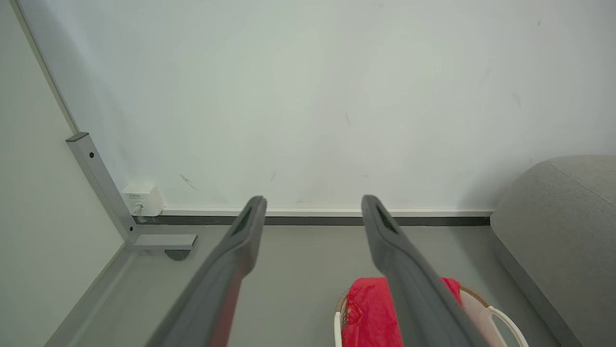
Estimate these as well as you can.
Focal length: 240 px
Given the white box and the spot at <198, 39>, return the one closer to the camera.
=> The spot at <198, 39>.
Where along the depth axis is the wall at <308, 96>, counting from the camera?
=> Approx. 574 millimetres.
